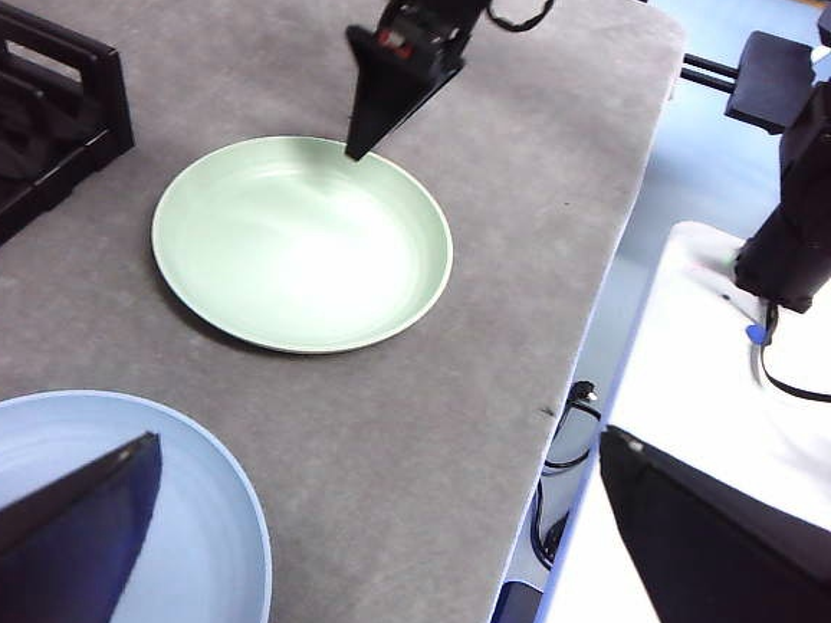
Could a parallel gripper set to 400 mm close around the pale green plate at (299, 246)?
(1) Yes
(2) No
1
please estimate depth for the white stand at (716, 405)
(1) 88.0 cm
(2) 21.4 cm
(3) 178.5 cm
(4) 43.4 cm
4
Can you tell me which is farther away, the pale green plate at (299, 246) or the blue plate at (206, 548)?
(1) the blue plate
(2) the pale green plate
2
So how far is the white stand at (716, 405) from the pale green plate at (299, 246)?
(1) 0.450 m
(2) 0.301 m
2
